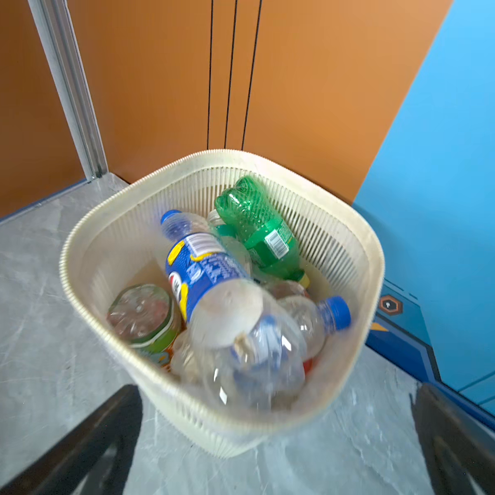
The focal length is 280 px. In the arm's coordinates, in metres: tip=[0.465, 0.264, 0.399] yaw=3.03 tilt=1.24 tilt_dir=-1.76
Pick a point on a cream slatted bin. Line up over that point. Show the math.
Cream slatted bin: pixel (117, 243)
Where the gripper would land: (239, 450)
Gap right in the picture: about -0.130 m
Gap up in the picture: about 0.160 m
Picture right, in the arm's axes = (cos(yaw), sin(yaw)) = (cos(3.03), sin(3.03)) = (-0.994, 0.111)
Picture up, in the arm's axes = (-sin(yaw), cos(yaw)) = (-0.111, -0.994)
Move = gap right * picture right + gap up * picture up = -0.130 * (-0.994, 0.111) + 0.160 * (-0.111, -0.994) = (0.111, -0.173) m
New position = tip + move = (0.465, 0.264) + (0.111, -0.173) = (0.576, 0.091) m
Distance to move = sqrt(0.111^2 + (-0.173)^2) = 0.206 m
Lined up to begin with (within 0.02 m)? 0.206 >= 0.02, so no
